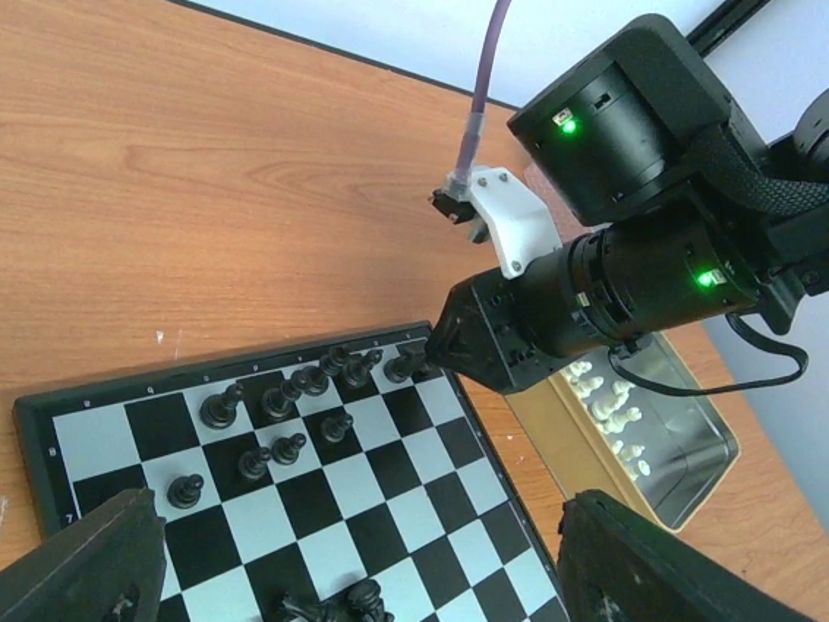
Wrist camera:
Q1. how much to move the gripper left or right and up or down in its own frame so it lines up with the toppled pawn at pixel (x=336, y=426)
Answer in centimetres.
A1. 1.5 left; 12.5 down

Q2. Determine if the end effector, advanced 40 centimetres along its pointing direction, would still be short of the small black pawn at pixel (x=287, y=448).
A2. nope

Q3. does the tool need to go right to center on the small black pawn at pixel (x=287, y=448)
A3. nope

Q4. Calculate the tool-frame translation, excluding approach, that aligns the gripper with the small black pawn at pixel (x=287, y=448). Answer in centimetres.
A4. 4.0 left; 12.3 down

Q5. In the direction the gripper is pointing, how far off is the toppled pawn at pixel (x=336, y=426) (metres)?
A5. 0.205

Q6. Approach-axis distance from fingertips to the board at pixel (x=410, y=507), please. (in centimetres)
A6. 19.4

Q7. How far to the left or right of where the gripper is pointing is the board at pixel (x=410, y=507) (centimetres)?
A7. 3.0 right

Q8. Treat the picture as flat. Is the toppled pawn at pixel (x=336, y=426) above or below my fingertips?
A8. above

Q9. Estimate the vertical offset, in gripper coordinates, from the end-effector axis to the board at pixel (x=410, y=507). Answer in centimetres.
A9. 17.5 down

